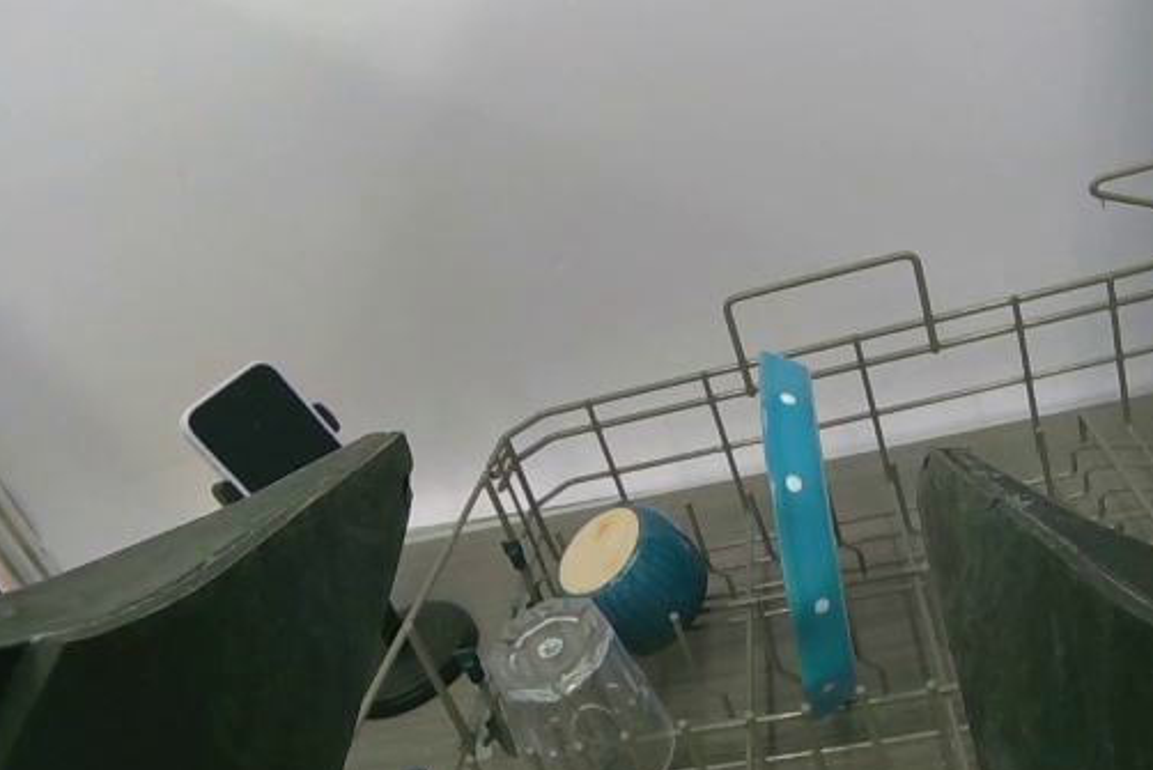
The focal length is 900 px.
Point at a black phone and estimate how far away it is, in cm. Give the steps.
Location: (256, 428)
Edge pixels: (213, 463), (304, 399)
Size in the image = sqrt((304 - 213)^2 + (463 - 399)^2) = 111 px
True size ≈ 7.0 cm
Distance = focal length * true size / size in the image = 900 * 7.0 / 111 = 56.8 cm
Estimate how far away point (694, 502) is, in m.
0.774
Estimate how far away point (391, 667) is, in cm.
65.8
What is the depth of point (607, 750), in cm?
45.0
